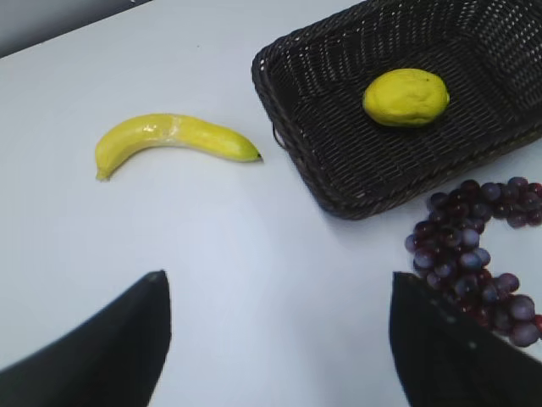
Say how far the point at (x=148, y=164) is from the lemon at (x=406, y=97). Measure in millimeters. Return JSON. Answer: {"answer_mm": 300}
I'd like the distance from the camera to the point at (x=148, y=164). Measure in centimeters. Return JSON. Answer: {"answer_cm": 49.5}
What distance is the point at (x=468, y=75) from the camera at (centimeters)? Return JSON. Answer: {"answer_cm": 48.4}
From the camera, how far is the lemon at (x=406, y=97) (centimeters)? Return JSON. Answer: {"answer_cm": 43.2}
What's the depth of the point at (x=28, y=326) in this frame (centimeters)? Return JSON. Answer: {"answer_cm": 45.4}
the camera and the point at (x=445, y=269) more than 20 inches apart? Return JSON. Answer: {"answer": false}
